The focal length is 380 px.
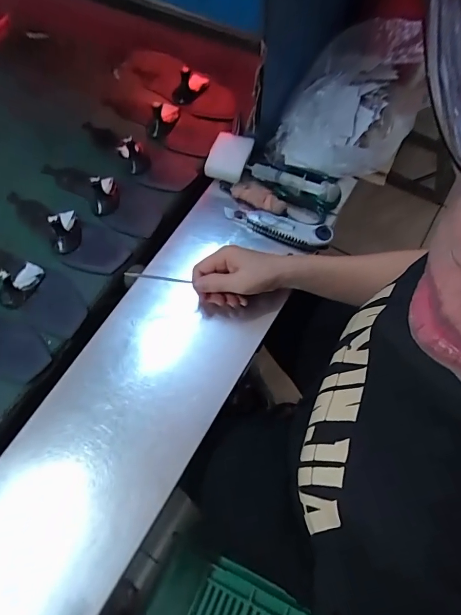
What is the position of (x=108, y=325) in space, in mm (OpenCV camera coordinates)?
(-167, 25, 526)

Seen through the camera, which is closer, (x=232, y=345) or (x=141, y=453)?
(x=141, y=453)

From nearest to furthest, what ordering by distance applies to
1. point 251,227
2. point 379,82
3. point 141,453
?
point 141,453 → point 251,227 → point 379,82

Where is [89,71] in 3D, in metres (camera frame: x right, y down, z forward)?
(-0.240, -0.400, 0.650)

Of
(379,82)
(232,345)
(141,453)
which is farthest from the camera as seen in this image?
(379,82)

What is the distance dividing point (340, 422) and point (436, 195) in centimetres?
170.9

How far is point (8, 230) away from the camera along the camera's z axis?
60.3cm

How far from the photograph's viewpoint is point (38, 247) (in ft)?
1.92

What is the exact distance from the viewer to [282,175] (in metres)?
0.60

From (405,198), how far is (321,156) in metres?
1.31

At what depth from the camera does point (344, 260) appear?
497mm

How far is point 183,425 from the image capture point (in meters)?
0.48

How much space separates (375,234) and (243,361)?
1.43 m

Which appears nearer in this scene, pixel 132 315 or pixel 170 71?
pixel 132 315

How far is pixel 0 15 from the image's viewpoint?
0.72 m

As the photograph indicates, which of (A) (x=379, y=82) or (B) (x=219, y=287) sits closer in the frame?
(B) (x=219, y=287)

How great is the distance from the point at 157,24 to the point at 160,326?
39.1 cm

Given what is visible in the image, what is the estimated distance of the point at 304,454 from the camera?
0.32 m

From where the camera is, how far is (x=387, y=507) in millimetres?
231

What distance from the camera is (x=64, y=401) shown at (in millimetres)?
478

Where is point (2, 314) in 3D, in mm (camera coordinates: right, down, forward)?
(-326, 10, 546)

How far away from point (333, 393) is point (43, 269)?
0.46 meters

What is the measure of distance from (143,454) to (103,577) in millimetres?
128
